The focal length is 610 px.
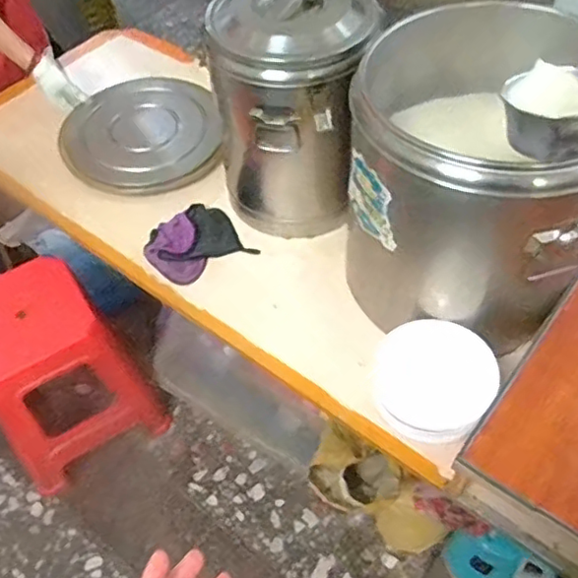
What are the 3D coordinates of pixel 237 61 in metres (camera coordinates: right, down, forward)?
(-0.079, -0.349, 0.951)

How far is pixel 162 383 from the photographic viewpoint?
5.422 ft

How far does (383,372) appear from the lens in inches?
36.23

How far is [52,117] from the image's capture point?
1.395 metres

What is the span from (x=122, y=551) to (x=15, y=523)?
0.933 ft

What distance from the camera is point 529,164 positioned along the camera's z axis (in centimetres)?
71.3

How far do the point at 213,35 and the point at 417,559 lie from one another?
120.0cm

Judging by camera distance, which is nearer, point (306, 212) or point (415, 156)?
point (415, 156)

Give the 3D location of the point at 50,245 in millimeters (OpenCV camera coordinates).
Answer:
(-625, -113, 1589)

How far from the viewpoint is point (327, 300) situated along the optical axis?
3.663 ft

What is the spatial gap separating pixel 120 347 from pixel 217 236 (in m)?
0.428

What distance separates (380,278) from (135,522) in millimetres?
1004

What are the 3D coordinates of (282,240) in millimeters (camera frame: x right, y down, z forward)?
(-14, -94, 1197)

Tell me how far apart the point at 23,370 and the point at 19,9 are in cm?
85.8

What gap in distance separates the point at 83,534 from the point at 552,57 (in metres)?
1.445

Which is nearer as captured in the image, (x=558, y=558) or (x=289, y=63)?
(x=558, y=558)

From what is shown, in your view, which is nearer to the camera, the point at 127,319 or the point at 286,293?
the point at 286,293

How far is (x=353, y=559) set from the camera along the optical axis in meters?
1.425

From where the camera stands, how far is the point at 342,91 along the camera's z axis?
3.011 feet

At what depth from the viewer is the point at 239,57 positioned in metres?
0.946

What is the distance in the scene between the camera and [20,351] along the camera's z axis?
1278 mm

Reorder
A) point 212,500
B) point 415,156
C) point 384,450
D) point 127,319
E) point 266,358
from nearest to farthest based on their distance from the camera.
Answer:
point 415,156 < point 384,450 < point 266,358 < point 212,500 < point 127,319

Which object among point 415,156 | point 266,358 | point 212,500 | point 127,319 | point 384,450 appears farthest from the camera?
point 127,319
